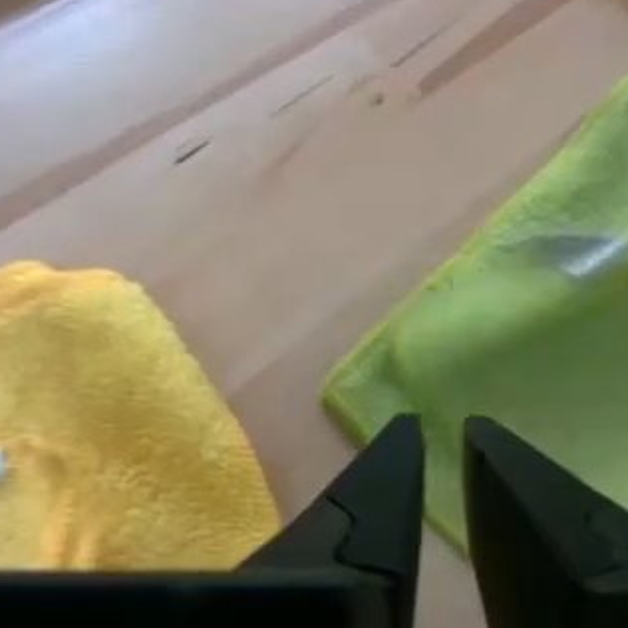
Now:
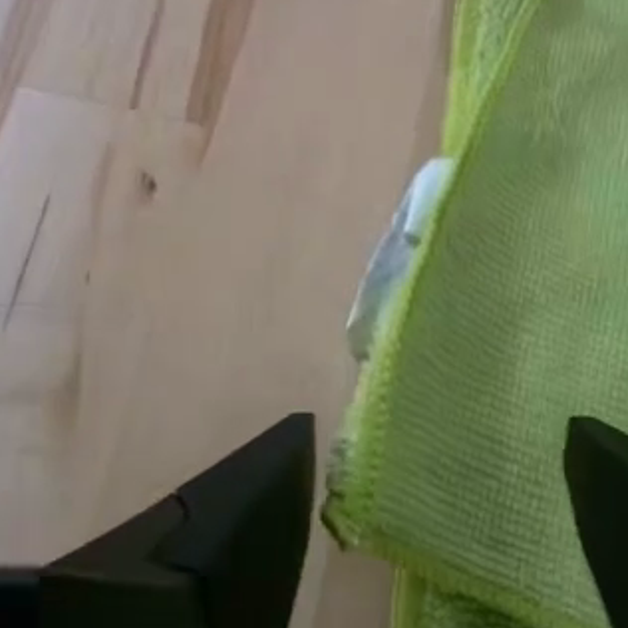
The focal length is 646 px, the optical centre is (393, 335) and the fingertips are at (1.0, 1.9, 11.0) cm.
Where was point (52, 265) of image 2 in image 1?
[312, 104]
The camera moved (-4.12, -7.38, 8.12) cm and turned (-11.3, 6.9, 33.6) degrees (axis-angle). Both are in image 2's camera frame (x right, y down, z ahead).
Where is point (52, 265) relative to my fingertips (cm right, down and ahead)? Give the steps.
Same point in image 1: (312, 104)
Lens distortion: small
Corrected for the turn = (312, 104) rotated by (11.3, -6.9, -33.6) degrees = (56, 65)
Parallax in y = 65 - 265 = -200 px
Pixels from centre = 65 - 335 = -270 px
Depth = (focal length * move down - pixels from centre * move ahead) / parallax = (646 * (-7.38) - (-270) * 8.12) / (-200) = (-4767.48 - (-2192.4)) / (-200) = -2575.08 / (-200) = 12.9 cm
Right of the camera = (x - centre x) * depth / focal length = (52 - 393) * 12.9 / 646 = -6.8 cm
Down from the camera = (y - centre y) * depth / focal length = (265 - 335) * 12.9 / 646 = -1.4 cm
From the fingertips = (right, down, depth) - fingertips = (-6.8, -1.4, 12.9) - (1.0, 1.9, 11.0) = (-7.8, -3.3, 1.9) cm
Between the fingers? no
